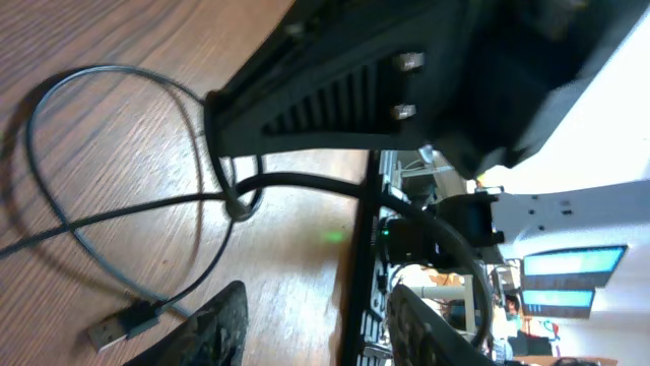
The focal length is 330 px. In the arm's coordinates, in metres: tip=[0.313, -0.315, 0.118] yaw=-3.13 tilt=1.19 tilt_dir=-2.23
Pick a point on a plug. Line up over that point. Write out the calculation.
Plug: pixel (120, 326)
Spot straight below the gripper: (98, 299)
Offset right in the picture ≈ 0.012 m
Offset up in the picture ≈ -0.013 m
Picture right, in the arm's axes = (cos(yaw), sin(yaw)) = (cos(-3.13), sin(-3.13)) = (-1.000, -0.012)
Picture up, in the arm's axes = (-sin(yaw), cos(yaw)) = (0.012, -1.000)
Move = offset right × picture right + offset up × picture up = 0.012 × (-1.000, -0.012) + (-0.013) × (0.012, -1.000) = (-0.012, 0.013) m
Goal = tip + move = (0.313, -0.315) + (-0.012, 0.013) = (0.301, -0.302) m
Length of the move = √((-0.012)² + 0.013²) = 0.018 m
Lined up already (within 0.02 m)? 0.018 < 0.02, so yes
